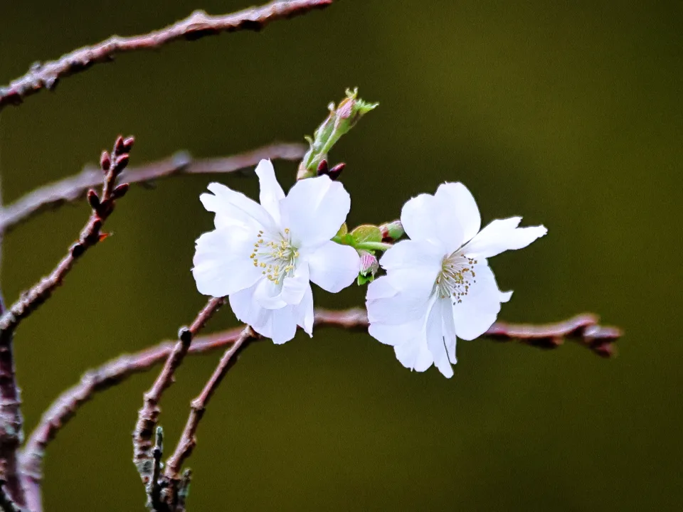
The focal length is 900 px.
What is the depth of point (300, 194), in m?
0.171
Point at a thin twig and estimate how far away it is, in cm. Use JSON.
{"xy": [225, 338], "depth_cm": 22.7}
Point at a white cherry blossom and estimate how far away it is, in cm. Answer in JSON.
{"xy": [441, 278], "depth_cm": 18.4}
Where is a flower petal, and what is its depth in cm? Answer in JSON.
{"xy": [502, 237], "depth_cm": 17.9}
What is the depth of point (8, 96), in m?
0.198
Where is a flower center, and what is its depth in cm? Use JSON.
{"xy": [275, 255], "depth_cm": 18.9}
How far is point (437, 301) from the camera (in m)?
0.182
